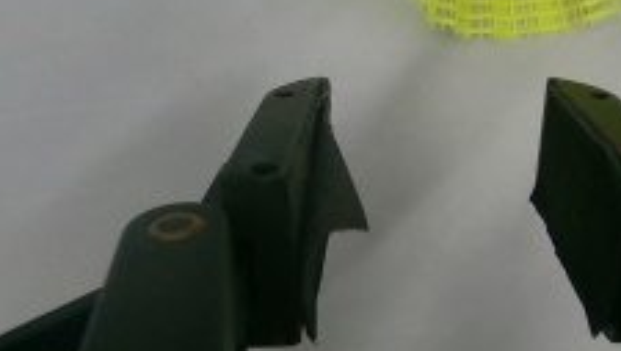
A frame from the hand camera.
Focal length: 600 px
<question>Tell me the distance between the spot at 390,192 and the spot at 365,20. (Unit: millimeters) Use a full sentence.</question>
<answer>The spot at 390,192 and the spot at 365,20 sit about 39 mm from each other.</answer>
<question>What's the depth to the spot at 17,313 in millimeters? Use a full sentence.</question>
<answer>The distance between the lens and the spot at 17,313 is 133 mm.</answer>
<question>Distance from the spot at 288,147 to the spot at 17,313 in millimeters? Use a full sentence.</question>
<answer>The distance from the spot at 17,313 to the spot at 288,147 is 80 mm.</answer>
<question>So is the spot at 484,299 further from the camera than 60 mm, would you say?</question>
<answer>yes</answer>
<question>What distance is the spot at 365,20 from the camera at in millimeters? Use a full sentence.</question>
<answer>The distance between the lens and the spot at 365,20 is 132 mm.</answer>
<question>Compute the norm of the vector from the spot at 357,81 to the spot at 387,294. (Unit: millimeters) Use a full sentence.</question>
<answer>Measured point to point, the spot at 357,81 and the spot at 387,294 are 48 mm apart.</answer>
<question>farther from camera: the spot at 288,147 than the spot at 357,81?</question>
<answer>no</answer>
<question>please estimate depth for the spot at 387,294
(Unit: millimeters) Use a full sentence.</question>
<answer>The distance from the camera to the spot at 387,294 is 136 mm.</answer>
